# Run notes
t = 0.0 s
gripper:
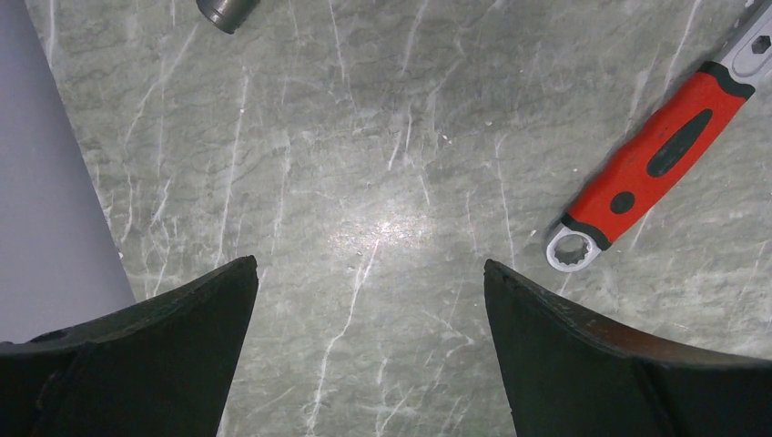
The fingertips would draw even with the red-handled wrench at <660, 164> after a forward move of 0.079 m.
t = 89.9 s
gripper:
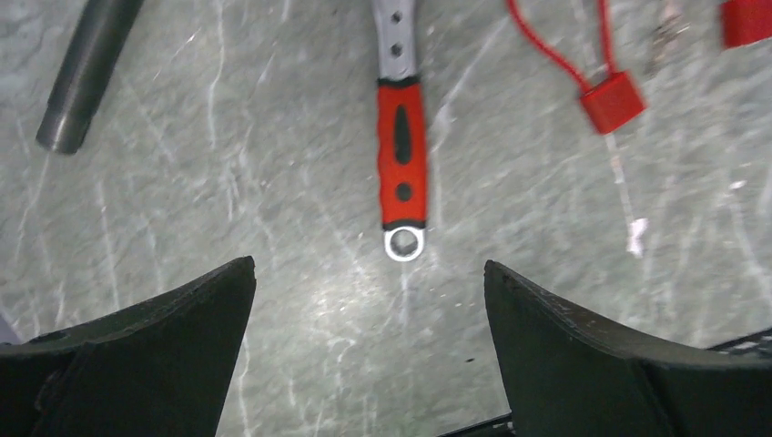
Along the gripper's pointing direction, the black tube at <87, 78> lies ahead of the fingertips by 0.159 m.
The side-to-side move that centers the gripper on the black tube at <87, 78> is 0.198 m to the left.
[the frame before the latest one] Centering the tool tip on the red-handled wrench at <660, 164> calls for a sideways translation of 0.156 m to the right.
